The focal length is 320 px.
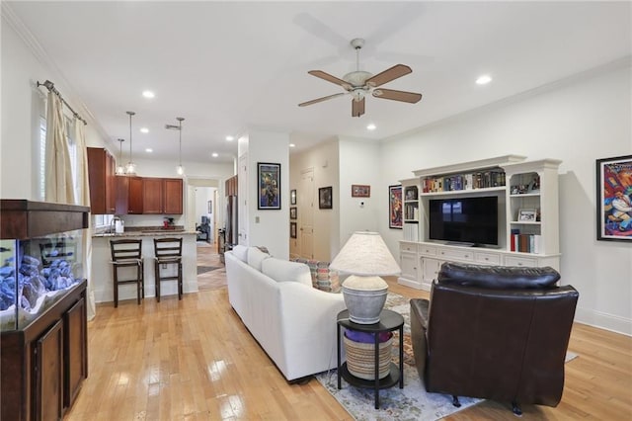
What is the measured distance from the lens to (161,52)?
3076 mm

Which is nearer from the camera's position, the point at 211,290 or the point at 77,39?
the point at 77,39

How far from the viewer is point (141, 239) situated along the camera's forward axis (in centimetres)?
492

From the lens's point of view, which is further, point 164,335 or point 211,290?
point 211,290

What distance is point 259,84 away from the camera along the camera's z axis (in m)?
3.86

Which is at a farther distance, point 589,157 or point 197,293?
point 197,293

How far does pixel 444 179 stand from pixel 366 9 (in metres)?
3.36

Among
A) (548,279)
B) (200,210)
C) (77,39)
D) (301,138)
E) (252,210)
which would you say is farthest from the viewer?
(200,210)

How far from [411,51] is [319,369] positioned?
3.00 meters

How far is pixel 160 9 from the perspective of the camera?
2.42 metres

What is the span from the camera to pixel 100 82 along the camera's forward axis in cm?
374

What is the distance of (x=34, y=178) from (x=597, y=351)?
5522mm

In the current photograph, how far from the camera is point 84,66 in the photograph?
3.34m

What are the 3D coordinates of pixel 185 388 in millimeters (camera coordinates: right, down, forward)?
(-990, 1349, 2418)

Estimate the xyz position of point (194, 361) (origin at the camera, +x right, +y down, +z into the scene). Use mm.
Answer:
(-1094, 1350, 2865)

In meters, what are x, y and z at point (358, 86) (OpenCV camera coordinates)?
(0.40, -1.16, 2.98)

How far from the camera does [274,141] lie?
231 inches

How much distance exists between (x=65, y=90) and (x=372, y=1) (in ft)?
11.9

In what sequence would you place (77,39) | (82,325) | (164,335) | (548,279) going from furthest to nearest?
(164,335) > (77,39) > (82,325) > (548,279)

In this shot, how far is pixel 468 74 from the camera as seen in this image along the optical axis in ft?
11.9

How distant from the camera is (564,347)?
1.89 meters

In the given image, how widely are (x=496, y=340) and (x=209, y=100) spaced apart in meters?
4.20

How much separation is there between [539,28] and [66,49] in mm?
4258
